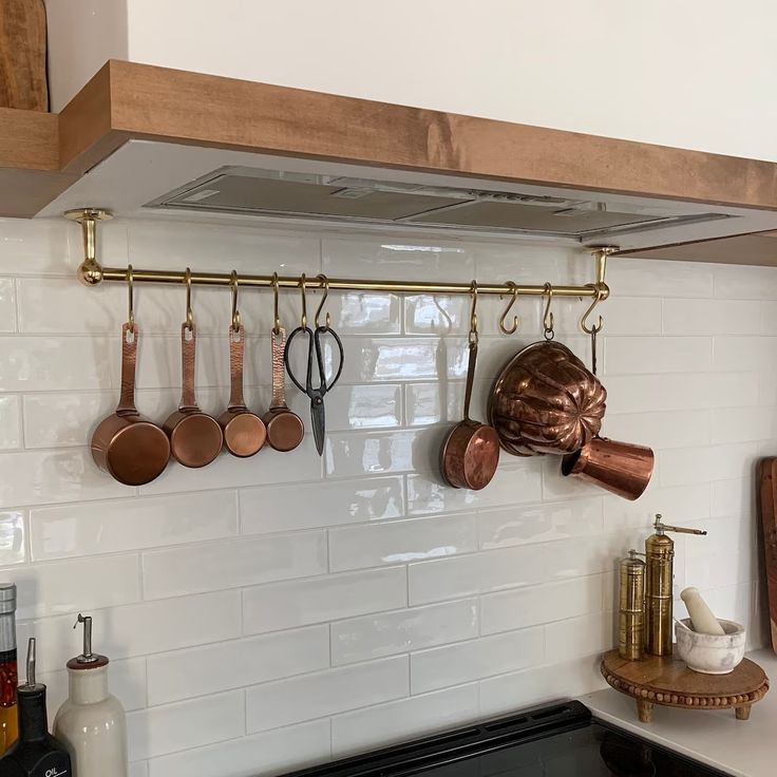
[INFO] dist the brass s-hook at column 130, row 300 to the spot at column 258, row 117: 42 centimeters.
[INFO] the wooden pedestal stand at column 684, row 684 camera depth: 198 centimeters.
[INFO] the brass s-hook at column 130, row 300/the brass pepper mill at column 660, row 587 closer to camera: The brass s-hook.
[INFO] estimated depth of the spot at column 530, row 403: 195 centimeters.
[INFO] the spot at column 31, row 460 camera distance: 169 centimeters.
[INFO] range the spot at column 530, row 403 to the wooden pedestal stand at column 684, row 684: 46 centimeters.
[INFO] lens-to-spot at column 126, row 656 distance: 175 centimeters.
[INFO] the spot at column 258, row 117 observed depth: 136 centimeters.
